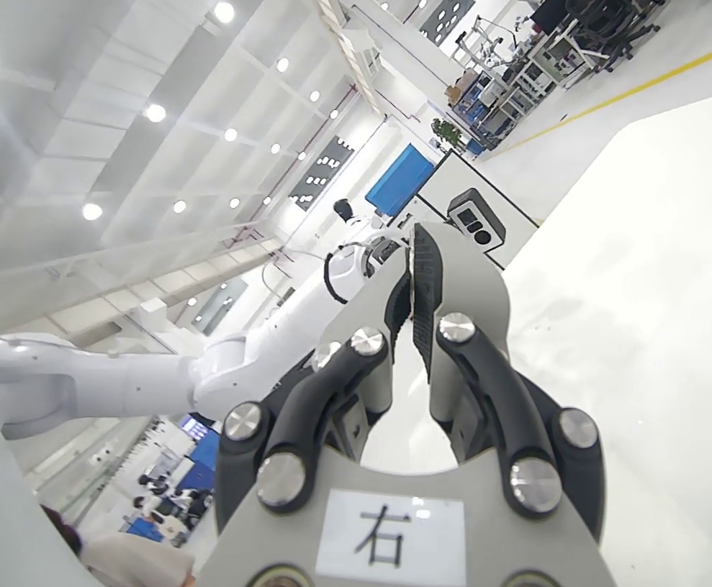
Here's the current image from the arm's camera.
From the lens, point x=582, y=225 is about 41.5 cm away.
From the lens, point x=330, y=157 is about 570.7 cm away.
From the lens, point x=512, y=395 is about 7.0 cm away.
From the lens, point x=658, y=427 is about 19.4 cm away.
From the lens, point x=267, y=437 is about 7.4 cm away.
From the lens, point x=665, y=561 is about 15.4 cm away.
